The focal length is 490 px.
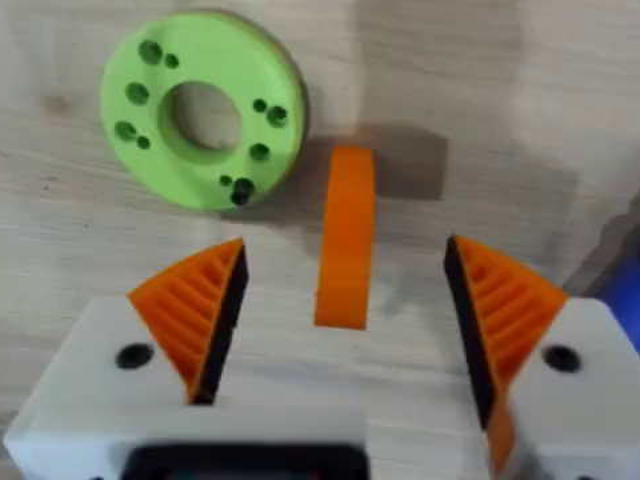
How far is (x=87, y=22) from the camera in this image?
218 mm

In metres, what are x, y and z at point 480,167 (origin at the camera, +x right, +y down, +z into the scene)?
(0.080, -0.036, 0.241)

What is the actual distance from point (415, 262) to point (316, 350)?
8.8 cm

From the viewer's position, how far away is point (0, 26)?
221mm

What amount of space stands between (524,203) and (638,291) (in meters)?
0.067

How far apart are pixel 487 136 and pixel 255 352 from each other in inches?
7.47

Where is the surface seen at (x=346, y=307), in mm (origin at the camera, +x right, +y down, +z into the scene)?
(10, 25, 181)

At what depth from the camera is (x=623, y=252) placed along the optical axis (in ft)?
0.851

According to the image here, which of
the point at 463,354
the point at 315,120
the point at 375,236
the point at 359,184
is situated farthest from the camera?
the point at 463,354

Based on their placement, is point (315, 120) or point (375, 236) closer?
point (315, 120)

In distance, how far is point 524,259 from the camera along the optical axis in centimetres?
26.6

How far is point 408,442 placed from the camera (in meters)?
0.348

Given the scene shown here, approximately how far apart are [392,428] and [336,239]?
0.207 m

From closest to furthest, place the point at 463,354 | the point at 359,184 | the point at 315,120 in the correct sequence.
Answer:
the point at 359,184
the point at 315,120
the point at 463,354

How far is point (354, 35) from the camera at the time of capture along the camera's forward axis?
0.214 metres

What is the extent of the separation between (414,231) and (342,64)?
9.5 cm

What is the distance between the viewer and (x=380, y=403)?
1.081 ft

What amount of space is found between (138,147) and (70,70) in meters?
0.049

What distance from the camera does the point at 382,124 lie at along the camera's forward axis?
23.3 centimetres

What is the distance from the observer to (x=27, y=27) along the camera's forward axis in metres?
0.221

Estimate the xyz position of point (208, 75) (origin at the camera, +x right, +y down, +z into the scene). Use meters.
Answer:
(-0.047, -0.070, 0.207)

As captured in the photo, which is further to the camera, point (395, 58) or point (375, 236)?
point (375, 236)

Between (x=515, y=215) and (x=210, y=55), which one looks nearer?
(x=210, y=55)
